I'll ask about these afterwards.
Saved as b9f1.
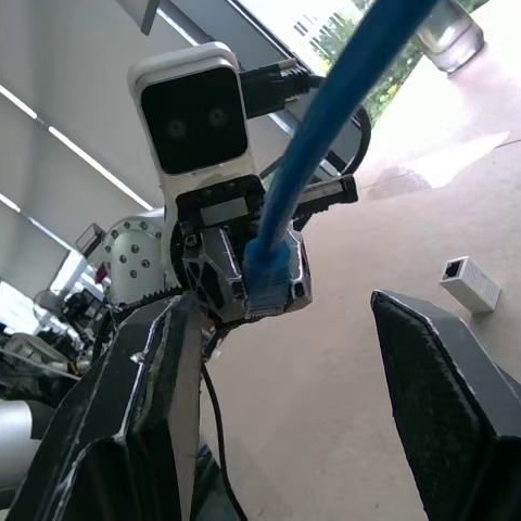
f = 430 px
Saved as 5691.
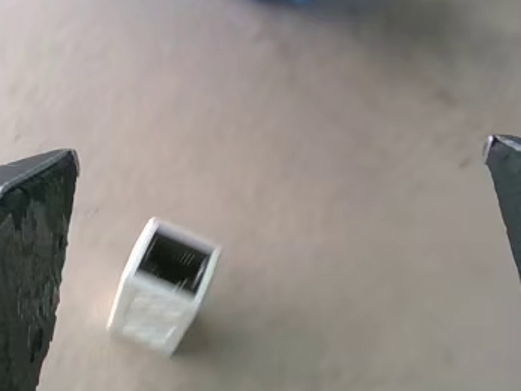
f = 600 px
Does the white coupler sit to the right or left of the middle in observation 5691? left
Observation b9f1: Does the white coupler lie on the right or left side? right
